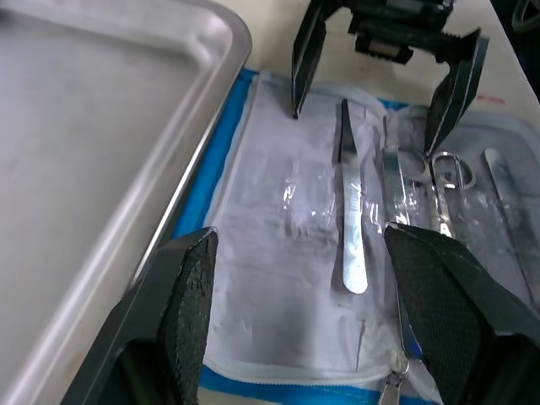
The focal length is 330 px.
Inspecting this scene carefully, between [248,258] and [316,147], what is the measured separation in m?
0.072

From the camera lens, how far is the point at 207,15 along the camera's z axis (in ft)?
0.636

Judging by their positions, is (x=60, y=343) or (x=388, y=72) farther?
(x=388, y=72)

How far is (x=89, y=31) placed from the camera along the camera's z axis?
0.679 ft

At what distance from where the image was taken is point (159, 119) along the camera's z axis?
171 millimetres

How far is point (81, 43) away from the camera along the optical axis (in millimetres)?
200

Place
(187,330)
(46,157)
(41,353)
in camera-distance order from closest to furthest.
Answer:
1. (187,330)
2. (41,353)
3. (46,157)

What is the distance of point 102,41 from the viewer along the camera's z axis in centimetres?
20.4

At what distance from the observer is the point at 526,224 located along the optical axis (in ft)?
0.481

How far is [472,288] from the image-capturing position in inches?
2.49

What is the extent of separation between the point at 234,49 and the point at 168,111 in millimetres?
49

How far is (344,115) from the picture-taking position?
18.2 centimetres

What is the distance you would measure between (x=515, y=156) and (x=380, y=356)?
13.9 cm

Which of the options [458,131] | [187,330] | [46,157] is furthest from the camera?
[458,131]

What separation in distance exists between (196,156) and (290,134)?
0.059m

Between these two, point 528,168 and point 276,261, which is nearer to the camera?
point 276,261

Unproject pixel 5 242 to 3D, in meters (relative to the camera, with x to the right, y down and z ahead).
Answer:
(-0.100, 0.016, 0.122)

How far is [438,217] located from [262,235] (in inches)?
3.18

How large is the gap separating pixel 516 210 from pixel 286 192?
0.354 ft

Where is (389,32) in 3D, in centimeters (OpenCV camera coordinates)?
(7.0, -9.9, 19.2)

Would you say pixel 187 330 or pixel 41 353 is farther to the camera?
pixel 41 353

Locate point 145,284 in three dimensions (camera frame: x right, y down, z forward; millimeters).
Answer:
(-25, 17, 66)

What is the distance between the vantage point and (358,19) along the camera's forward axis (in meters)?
0.196
